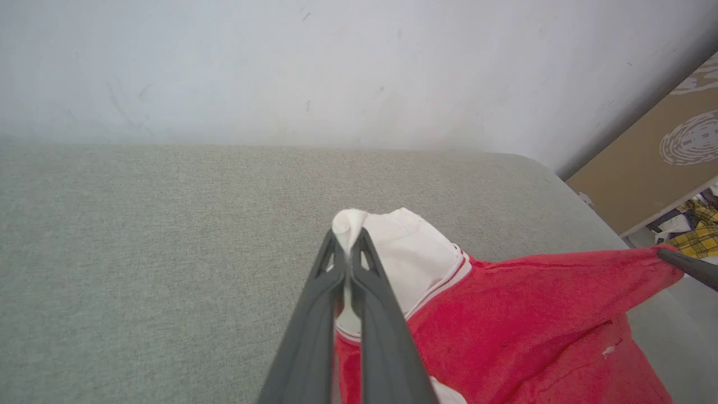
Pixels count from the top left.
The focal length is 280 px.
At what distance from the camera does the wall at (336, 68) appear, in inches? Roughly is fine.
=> 17 inches
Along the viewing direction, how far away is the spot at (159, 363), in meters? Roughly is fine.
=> 0.17 meters
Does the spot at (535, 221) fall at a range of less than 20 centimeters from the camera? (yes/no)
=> No
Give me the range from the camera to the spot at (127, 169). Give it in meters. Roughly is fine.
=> 0.27 meters
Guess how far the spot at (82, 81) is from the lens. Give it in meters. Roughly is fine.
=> 0.34 meters
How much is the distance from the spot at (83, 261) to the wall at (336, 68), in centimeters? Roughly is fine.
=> 39 centimeters
